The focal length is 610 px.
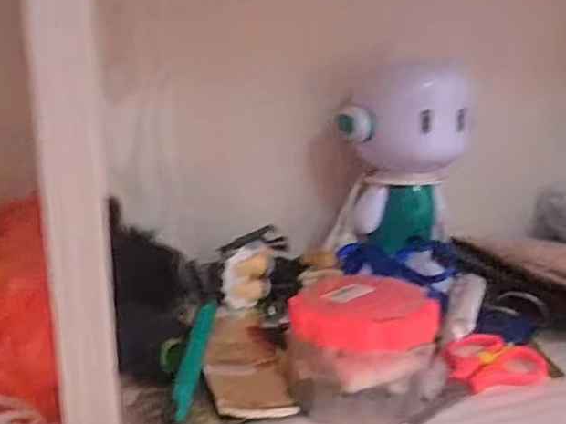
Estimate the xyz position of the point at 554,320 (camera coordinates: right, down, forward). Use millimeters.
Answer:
(182, 74, 424)

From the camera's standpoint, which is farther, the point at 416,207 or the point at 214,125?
the point at 214,125

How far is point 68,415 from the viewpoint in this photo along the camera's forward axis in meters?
0.20

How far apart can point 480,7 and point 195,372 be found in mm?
440

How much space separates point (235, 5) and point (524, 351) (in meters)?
0.40

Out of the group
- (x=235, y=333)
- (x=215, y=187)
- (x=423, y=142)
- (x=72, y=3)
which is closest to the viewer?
(x=72, y=3)

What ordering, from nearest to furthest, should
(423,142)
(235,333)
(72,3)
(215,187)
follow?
(72,3) → (235,333) → (423,142) → (215,187)

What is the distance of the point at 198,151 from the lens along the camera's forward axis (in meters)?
0.59

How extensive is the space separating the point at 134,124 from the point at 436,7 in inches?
11.84

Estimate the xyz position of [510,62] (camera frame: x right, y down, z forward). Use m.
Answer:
(0.206, -0.135, 0.584)

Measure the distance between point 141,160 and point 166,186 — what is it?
1.34 inches

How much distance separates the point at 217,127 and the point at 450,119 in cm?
23.5

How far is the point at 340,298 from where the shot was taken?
1.032 ft

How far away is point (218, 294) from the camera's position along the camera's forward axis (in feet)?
1.28

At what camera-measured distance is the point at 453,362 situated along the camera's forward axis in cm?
38.1

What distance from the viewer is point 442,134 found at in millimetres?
441

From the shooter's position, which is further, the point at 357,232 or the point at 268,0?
the point at 268,0

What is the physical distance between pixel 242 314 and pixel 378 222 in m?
0.13

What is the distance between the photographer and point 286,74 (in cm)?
59.0

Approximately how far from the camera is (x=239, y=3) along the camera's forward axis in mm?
590

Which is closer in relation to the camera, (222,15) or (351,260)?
(351,260)

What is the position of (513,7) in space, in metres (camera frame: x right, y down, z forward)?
(0.202, -0.179, 0.570)

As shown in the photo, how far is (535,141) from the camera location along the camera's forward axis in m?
0.60
